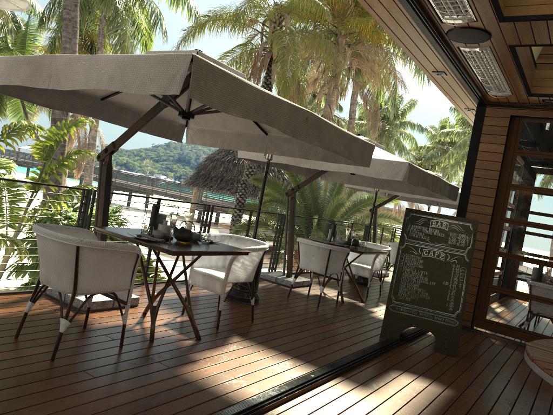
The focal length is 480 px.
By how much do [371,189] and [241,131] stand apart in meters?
4.38

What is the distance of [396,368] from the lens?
407 cm

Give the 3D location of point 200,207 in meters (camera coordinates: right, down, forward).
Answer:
(-6.08, 0.71, 38.36)

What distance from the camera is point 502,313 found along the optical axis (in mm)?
6175

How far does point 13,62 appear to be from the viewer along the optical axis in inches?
128

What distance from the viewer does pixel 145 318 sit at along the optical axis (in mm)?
4171

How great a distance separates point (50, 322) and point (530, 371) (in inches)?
176

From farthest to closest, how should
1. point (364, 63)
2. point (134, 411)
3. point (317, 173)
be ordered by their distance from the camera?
point (364, 63) → point (317, 173) → point (134, 411)

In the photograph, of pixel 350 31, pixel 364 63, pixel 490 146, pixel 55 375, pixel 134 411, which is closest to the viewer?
pixel 134 411

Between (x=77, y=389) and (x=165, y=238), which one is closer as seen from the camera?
(x=77, y=389)

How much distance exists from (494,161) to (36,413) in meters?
5.84

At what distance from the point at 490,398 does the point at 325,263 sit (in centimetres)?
254

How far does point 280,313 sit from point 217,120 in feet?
7.20

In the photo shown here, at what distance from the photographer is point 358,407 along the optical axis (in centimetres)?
313

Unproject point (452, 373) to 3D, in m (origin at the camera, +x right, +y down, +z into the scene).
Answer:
(1.56, 1.55, 4.25)

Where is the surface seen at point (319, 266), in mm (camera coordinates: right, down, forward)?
(533, 841, 5948)

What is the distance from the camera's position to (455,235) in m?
5.13

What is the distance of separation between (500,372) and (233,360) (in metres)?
2.68

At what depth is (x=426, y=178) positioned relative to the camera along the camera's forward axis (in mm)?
5714

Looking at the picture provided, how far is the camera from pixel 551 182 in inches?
237

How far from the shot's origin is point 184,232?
3843 millimetres

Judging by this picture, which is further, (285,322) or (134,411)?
(285,322)

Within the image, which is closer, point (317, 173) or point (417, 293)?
point (417, 293)
